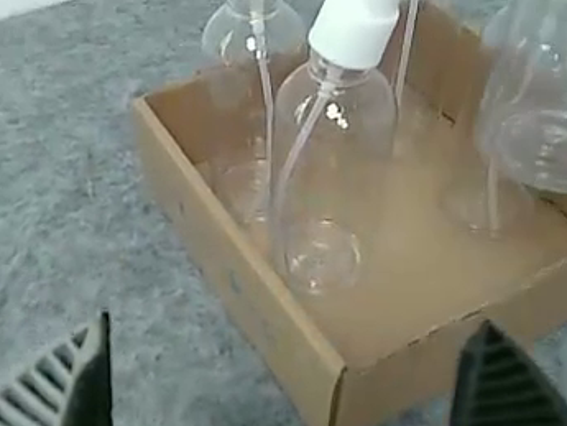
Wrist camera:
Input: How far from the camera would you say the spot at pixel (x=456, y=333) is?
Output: About 10 inches.
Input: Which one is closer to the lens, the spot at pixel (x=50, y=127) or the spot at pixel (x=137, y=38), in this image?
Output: It looks like the spot at pixel (x=50, y=127) is nearer.
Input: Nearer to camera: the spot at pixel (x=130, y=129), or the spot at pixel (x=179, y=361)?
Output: The spot at pixel (x=179, y=361) sits closer.
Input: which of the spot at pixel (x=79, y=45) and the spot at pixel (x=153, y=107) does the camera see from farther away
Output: Looks like the spot at pixel (x=79, y=45).
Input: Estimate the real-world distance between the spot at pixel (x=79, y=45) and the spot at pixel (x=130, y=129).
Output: Around 4 inches.
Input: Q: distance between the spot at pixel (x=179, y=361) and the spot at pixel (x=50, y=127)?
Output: Straight line: 7 inches.
